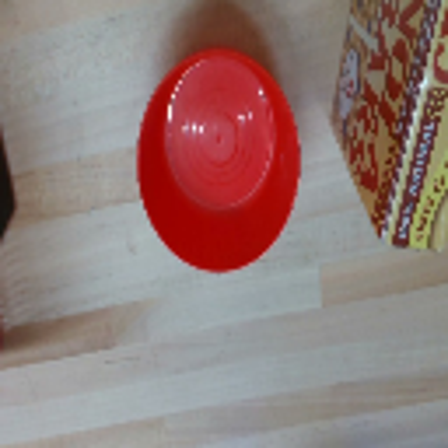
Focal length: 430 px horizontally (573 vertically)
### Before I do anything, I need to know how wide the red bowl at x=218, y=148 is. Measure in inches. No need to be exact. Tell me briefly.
Edge to edge, the red bowl at x=218, y=148 spans 4 in.

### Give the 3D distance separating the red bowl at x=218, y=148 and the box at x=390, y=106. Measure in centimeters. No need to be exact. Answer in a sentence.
As the crow flies, the red bowl at x=218, y=148 to the box at x=390, y=106 is 13 cm.

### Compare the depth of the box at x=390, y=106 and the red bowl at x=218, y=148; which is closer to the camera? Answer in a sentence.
Between the box at x=390, y=106 and the red bowl at x=218, y=148, the one more in the foreground is the box.

